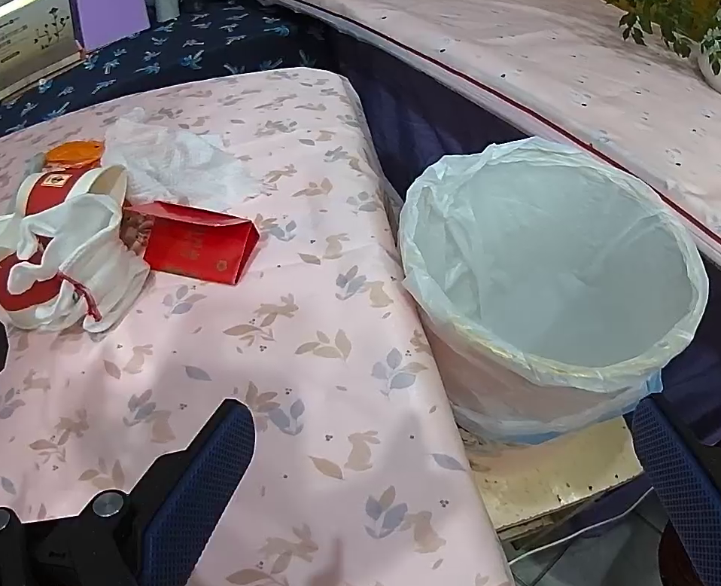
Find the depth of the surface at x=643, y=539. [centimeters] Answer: 79.4 cm.
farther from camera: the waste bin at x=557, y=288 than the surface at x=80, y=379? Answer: Yes.
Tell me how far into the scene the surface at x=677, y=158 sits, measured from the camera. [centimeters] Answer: 38.1 cm.
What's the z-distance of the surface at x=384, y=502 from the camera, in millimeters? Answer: 227 mm.
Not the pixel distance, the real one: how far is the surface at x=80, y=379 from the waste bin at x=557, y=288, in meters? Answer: 0.470 m.
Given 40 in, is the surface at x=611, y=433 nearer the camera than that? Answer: Yes.
